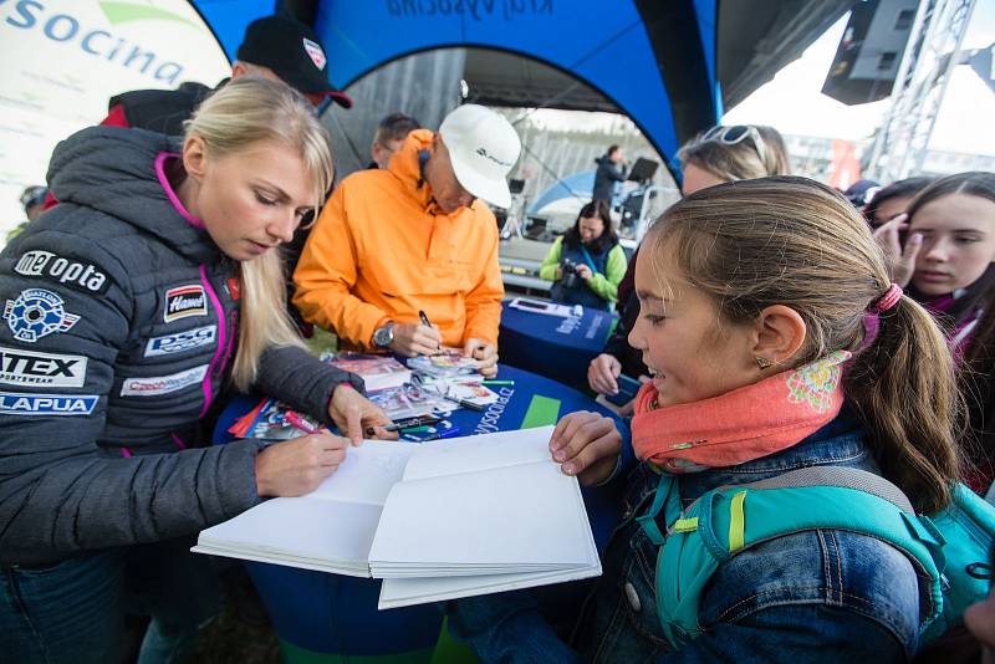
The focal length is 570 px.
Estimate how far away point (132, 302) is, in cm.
60.6
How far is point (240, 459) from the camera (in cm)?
59.2
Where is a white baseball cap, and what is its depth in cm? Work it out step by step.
Location: (481, 151)
Endpoints: (464, 105), (503, 207)
Apparent size = sqrt((503 - 464)^2 + (207 - 105)^2) = 109 px
Real size: about 21.1 cm
Distance from the camera = focal length * real size / apparent size = 570 * 21.1 / 109 = 110.3 cm
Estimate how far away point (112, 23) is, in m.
1.575
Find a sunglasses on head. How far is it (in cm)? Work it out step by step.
Location: (738, 137)
Endpoints: (705, 132), (766, 146)
Apparent size = sqrt((766 - 705)^2 + (146 - 132)^2) = 63 px
Real size: about 11.8 cm
Distance from the camera = focal length * real size / apparent size = 570 * 11.8 / 63 = 106.8 cm
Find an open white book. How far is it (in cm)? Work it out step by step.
Location: (428, 520)
Endpoints: (200, 535), (585, 512)
Apparent size = sqrt((585 - 200)^2 + (535 - 512)^2) = 386 px
Real size: about 36.9 cm
Distance from the camera = focal length * real size / apparent size = 570 * 36.9 / 386 = 54.5 cm
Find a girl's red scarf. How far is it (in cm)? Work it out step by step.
Location: (739, 418)
Endpoints: (634, 448), (841, 391)
Apparent size = sqrt((841 - 634)^2 + (448 - 391)^2) = 215 px
Real size: about 18.7 cm
Distance from the camera = focal length * real size / apparent size = 570 * 18.7 / 215 = 49.6 cm
